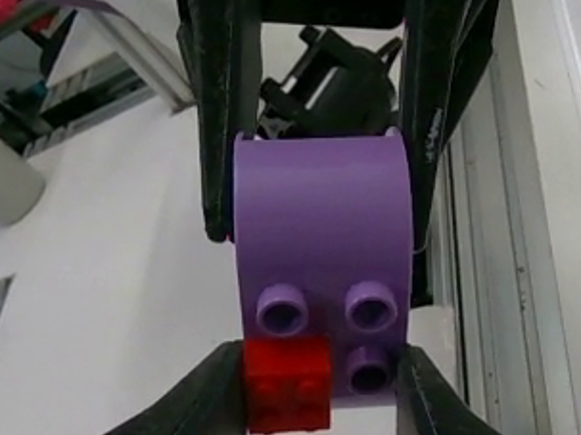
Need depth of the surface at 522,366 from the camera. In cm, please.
Somewhere near 44.1 centimetres.

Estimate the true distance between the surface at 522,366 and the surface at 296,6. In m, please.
Somewhere around 0.311 metres.

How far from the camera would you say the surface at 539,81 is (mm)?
It's roughly 576 millimetres from the lens.

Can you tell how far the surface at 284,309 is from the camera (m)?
Close to 0.137 metres.

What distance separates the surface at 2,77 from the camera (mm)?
It's roughly 2724 millimetres from the lens.

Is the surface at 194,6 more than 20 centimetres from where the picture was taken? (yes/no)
no

